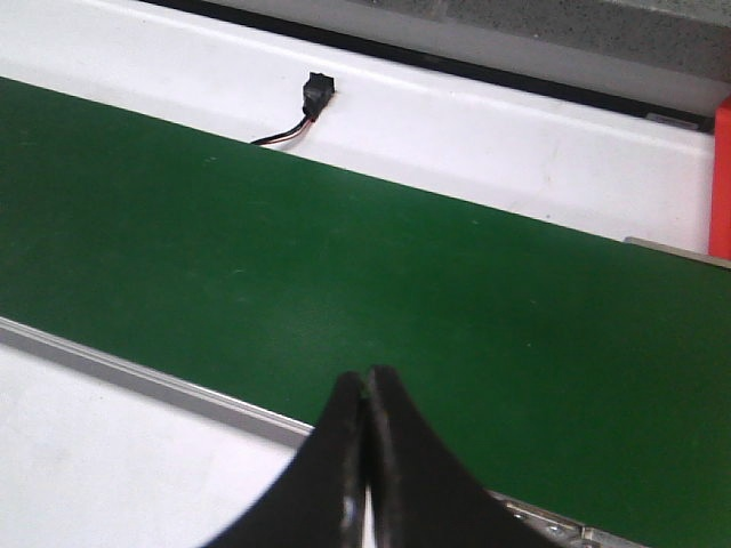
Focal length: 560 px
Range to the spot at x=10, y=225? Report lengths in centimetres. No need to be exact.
32
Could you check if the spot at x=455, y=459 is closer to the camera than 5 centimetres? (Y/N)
N
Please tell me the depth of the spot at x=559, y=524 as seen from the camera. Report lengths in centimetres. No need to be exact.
24
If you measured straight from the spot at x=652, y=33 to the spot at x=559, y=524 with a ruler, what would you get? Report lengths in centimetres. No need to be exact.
32
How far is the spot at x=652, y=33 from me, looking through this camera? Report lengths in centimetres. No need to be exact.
38
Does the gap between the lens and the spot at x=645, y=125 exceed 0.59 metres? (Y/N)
N
